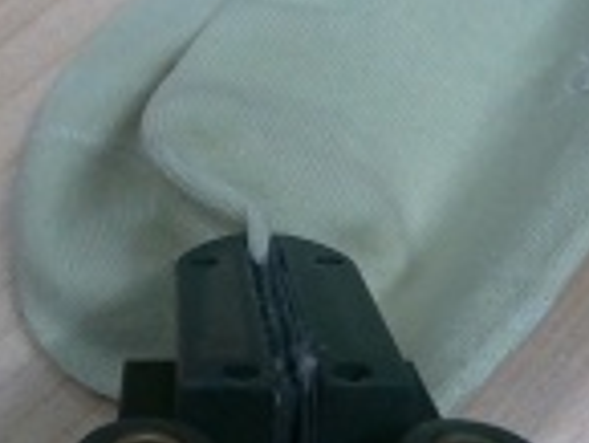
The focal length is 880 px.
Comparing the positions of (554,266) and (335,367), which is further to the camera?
(554,266)

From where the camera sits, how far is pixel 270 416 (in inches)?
3.10

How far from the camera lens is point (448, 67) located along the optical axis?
5.49 inches

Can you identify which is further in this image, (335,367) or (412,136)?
(412,136)

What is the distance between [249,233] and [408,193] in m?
0.028

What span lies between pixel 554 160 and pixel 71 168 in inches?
2.57

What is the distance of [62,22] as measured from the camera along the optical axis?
14.6cm

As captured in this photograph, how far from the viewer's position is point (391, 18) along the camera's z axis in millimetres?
143

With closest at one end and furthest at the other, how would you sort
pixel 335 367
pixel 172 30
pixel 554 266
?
pixel 335 367, pixel 554 266, pixel 172 30

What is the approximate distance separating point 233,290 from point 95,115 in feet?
0.144

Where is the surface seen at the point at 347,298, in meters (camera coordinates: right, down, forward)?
(0.005, 0.008, 0.095)

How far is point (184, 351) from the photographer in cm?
8.3

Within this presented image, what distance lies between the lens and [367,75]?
137 mm

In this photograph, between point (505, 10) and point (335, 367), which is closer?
point (335, 367)

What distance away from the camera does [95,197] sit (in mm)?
117

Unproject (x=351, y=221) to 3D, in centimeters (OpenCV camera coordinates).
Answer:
(0.7, 0.0, 12.1)

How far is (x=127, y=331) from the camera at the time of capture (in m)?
0.105

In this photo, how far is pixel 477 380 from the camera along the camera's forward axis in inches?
4.30

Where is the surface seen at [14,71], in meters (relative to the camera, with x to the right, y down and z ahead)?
(-0.045, -0.024, 0.140)

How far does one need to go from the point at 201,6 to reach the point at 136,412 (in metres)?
0.079

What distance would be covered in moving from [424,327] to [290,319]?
0.027 metres

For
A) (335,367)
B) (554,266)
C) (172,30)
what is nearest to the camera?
(335,367)

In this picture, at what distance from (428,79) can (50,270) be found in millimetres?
63
